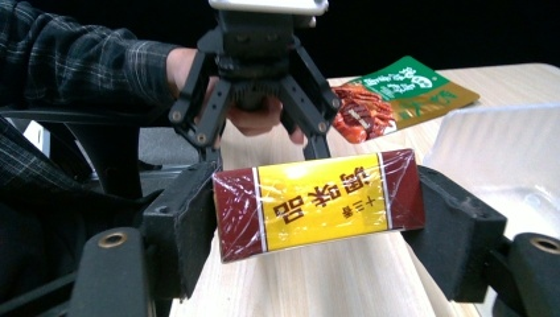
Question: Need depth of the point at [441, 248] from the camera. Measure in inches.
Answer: Around 3.0 inches.

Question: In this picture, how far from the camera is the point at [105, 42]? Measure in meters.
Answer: 0.313 meters from the camera.

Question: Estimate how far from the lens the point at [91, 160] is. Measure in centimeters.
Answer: Close to 45.6 centimeters.

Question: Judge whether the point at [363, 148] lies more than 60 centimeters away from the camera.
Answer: No.

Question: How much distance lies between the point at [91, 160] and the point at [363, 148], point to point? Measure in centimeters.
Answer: It comes to 41.7 centimeters.

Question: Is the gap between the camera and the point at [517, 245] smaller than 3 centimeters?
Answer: No.

